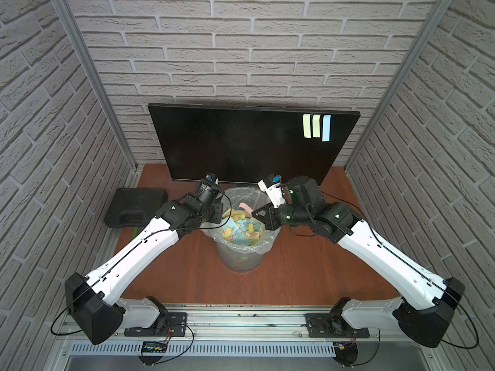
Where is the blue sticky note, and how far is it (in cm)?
(326, 118), 64.6 cm
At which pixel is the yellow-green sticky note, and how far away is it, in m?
(316, 118), 0.651 m
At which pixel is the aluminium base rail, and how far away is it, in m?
(315, 329), 0.745 m
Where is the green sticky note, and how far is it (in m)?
(306, 117), 0.649 m
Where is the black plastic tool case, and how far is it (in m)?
(125, 210), 0.959 m
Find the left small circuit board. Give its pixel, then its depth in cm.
(148, 347), 73.5 cm
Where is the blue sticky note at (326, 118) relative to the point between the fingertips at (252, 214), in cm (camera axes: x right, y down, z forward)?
20.7, -28.3, -5.6
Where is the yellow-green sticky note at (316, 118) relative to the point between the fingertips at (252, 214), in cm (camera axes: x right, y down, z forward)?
17.9, -28.6, -5.0
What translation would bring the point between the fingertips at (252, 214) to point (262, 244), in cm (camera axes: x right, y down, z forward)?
2.3, 8.3, -4.5
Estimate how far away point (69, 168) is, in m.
0.763
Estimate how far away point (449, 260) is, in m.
0.686
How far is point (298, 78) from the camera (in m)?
0.898
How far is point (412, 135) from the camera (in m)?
0.825
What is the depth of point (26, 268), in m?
0.608
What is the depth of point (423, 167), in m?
0.777
